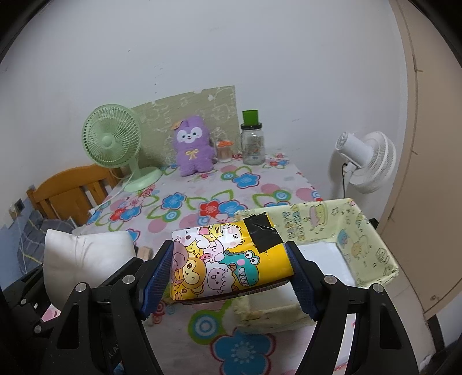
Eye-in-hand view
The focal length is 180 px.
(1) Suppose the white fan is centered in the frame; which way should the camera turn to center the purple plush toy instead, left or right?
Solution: left
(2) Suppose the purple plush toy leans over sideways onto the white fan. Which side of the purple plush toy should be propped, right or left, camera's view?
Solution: right
